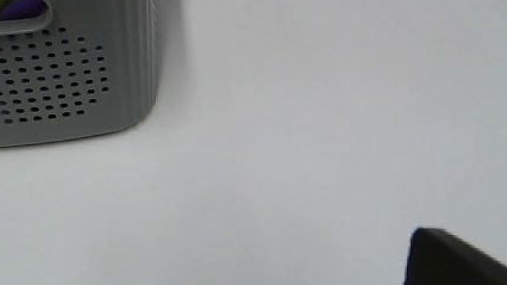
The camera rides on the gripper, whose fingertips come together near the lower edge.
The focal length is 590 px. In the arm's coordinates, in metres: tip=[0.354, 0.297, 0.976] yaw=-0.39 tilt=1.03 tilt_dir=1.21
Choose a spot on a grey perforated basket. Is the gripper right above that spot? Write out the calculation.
Grey perforated basket: pixel (1, 60)
Where the gripper would land: below the picture
Error right in the picture: about -0.107 m
Error up in the picture: about 0.198 m
Picture right, in the arm's axes = (cos(yaw), sin(yaw)) = (cos(-0.39), sin(-0.39)) = (0.925, -0.380)
Picture up, in the arm's axes = (-sin(yaw), cos(yaw)) = (0.380, 0.925)
Move = error right * picture right + error up * picture up = -0.107 * (0.925, -0.380) + 0.198 * (0.380, 0.925) = (-0.024, 0.224) m
Goal = tip + move = (0.354, 0.297) + (-0.024, 0.224) = (0.330, 0.521) m
Length of the move = sqrt((-0.024)^2 + 0.224^2) = 0.225 m
Lined up (within 0.02 m)? 0.225 >= 0.02, so no
